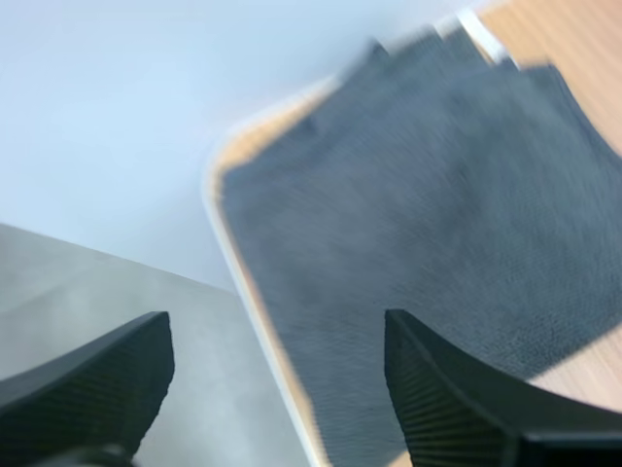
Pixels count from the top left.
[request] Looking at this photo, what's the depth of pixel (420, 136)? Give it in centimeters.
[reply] It's about 24.2 centimeters away.
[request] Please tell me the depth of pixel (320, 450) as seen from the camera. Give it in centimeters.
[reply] It's roughly 20.2 centimeters from the lens.
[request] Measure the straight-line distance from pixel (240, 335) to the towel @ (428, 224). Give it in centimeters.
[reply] I'd say 65.4 centimeters.
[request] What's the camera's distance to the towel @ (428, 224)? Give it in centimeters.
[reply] 22.7 centimeters.
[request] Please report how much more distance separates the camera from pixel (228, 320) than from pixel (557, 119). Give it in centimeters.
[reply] 57.7 centimeters farther.
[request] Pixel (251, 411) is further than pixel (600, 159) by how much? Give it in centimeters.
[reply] Pixel (251, 411) sits 53.2 centimeters further back.
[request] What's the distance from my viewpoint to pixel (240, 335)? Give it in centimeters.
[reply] Its depth is about 79.7 centimeters.
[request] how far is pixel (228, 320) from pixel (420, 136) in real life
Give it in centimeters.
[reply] About 67.0 centimeters apart.
